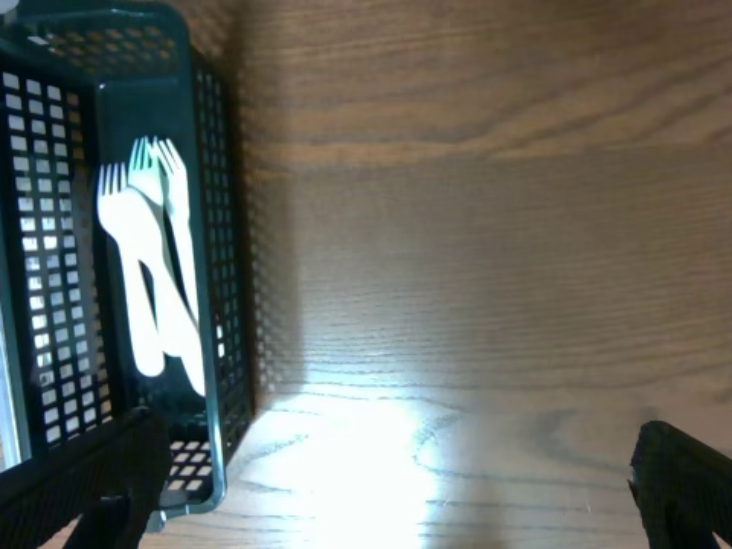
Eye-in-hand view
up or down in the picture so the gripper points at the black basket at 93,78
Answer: Up
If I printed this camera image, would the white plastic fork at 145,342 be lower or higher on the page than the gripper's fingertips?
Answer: Higher
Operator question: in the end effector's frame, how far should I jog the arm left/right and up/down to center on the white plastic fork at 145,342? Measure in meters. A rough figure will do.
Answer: 0.19 m to the left and 0.13 m down
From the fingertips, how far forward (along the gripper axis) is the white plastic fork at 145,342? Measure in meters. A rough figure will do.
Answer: Approx. 0.24 m
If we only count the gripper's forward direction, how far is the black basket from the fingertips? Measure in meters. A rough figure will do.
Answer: Approx. 0.29 m
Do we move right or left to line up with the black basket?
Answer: Left
